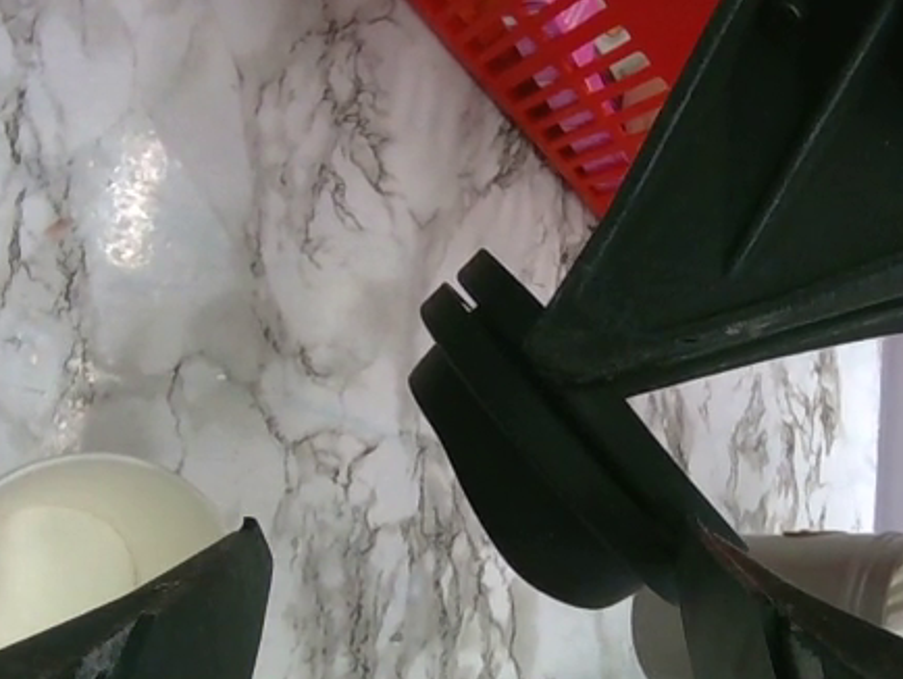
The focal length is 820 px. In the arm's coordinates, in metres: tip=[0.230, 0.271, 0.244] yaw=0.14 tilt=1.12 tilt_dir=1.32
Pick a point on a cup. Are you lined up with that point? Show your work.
Cup: pixel (69, 534)
Spot straight below the gripper: (135, 550)
Offset right in the picture ≈ -0.023 m
Offset up in the picture ≈ 0.006 m
Picture right, in the arm's axes = (cos(yaw), sin(yaw)) = (cos(0.14), sin(0.14)) = (0.990, 0.140)
Picture up, in the arm's axes = (-sin(yaw), cos(yaw)) = (-0.140, 0.990)
Move = offset right * picture right + offset up * picture up = -0.023 * (0.990, 0.140) + 0.006 * (-0.140, 0.990) = (-0.024, 0.003) m
Goal = tip + move = (0.230, 0.271) + (-0.024, 0.003) = (0.206, 0.274) m
Distance to move = sqrt((-0.024)^2 + 0.003^2) = 0.024 m
Lined up (within 0.02 m)? 0.024 >= 0.02, so no
